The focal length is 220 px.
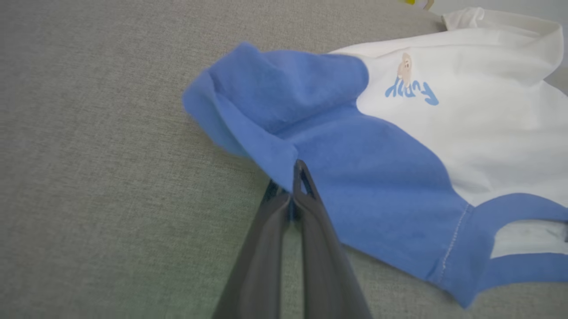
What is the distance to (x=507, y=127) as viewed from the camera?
0.163 metres

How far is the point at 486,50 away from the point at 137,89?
0.292m

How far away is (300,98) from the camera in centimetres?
11.2

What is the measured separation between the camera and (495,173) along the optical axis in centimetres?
14.7

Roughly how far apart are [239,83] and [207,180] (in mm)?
56

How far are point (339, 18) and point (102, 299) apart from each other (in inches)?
10.78

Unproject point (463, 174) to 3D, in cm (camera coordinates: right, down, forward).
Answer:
(12.2, 1.6, 14.4)

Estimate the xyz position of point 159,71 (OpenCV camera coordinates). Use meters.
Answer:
(-0.085, -0.055, 0.147)

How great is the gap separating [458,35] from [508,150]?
12.6 centimetres

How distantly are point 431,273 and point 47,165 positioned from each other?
222mm

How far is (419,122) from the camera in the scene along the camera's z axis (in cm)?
16.0

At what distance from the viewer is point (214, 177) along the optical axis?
0.404 feet

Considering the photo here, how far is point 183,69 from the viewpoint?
150mm

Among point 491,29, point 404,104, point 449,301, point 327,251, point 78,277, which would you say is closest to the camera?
point 327,251

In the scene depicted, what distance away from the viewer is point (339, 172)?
0.121 m

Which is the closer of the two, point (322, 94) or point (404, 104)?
point (322, 94)

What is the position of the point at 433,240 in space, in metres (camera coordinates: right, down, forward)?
(0.088, 0.052, 0.124)

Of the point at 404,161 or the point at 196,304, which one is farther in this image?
the point at 404,161

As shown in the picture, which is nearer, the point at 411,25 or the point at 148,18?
the point at 148,18

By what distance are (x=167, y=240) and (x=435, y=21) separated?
0.359 m

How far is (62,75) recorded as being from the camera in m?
0.136

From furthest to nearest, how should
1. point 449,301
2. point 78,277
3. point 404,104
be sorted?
point 404,104
point 449,301
point 78,277

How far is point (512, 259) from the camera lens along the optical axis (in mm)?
133
